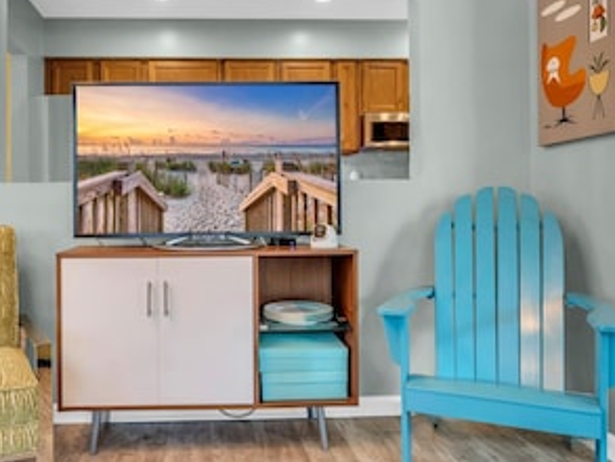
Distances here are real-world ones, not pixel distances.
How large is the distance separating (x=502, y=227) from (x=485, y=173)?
0.59 m

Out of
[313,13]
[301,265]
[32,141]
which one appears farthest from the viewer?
[313,13]

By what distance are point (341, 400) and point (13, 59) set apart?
2.91m

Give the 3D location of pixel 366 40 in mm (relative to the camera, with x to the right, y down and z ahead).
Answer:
(442, -1513, 5112)

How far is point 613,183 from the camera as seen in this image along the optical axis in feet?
8.24

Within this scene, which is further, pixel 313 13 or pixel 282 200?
pixel 313 13

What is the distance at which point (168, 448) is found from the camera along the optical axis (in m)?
2.55

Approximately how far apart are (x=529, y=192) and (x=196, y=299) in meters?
1.63

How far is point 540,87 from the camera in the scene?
2.93m

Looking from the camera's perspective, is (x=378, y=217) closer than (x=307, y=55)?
Yes

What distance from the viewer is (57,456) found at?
2413 mm

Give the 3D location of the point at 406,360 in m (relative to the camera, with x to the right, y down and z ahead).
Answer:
(0.31, 0.43, 2.18)

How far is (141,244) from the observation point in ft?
9.11

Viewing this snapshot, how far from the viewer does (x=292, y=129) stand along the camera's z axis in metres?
2.65

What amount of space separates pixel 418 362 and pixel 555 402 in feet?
3.33

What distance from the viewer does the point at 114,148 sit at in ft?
8.40

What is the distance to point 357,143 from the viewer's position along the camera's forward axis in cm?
505

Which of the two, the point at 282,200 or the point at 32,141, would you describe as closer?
the point at 282,200

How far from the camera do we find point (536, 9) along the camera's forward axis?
297 centimetres

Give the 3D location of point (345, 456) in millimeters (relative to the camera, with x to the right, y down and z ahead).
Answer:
(133, 879, 2541)

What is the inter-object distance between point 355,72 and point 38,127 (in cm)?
252

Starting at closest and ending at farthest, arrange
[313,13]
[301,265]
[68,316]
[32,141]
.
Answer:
[68,316] → [301,265] → [32,141] → [313,13]

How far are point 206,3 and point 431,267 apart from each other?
8.27 ft
